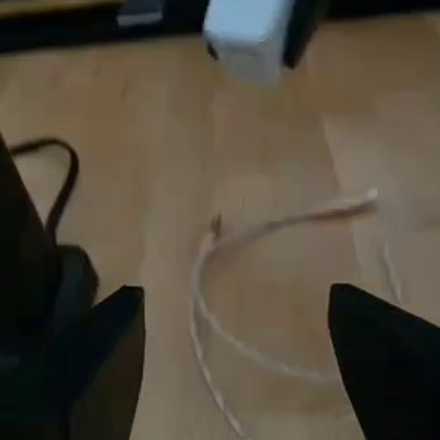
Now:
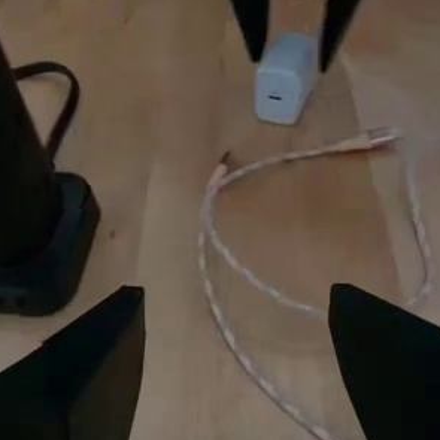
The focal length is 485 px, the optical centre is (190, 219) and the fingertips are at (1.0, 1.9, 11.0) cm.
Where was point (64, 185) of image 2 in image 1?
[64, 258]
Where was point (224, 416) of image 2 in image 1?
out of view
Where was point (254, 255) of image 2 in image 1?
[239, 320]
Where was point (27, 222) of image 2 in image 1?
[29, 297]
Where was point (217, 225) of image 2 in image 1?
[204, 292]
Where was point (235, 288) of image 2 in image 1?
[220, 353]
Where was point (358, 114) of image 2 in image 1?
[339, 176]
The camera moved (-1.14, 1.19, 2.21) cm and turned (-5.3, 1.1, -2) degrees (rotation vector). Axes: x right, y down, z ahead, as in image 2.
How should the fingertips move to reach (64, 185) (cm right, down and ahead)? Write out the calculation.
Match in image 1: (64, 258)
Lens distortion: small
Corrected for the turn = (64, 258) rotated by (5.3, -1.1, 2) degrees = (54, 209)
Shift in y = 209 - 185 = 24 px
Pixels from centre = 209 - 219 = -10 px
Depth = (focal length * move down - pixels from centre * move ahead) / shift = (485 * 1.19 - (-10) * 2.21) / 24 = (577.15 - (-22.1)) / 24 = 599.25 / 24 = 25.0 cm
Right of the camera = (x - centre x) * depth / focal length = (64 - 190) * 25.0 / 485 = -6.5 cm
Down from the camera = (y - centre y) * depth / focal length = (185 - 219) * 25.0 / 485 = -1.8 cm
From the fingertips = (right, down, depth) - fingertips = (-6.5, -1.8, 25.0) - (1.0, 1.9, 11.0) = (-7.5, -3.7, 14.0) cm
If I closed now, would that point be between the fingertips? no
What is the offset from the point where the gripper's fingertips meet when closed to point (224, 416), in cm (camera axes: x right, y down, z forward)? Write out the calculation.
Match in image 1: out of view, so can't triangulate
Estimated depth ~ 20.1 cm
Right of the camera = (x - centre x) * depth / focal length = (224 - 190) * 20.1 / 485 = 1.4 cm
Down from the camera = (y - centre y) * depth / focal length = (416 - 219) * 20.1 / 485 = 8.2 cm
From the fingertips = (right, down, depth) - fingertips = (1.4, 8.2, 20.1) - (1.0, 1.9, 11.0) = (0.4, 6.3, 9.1) cm
If I closed now, would that point be between the fingertips? no
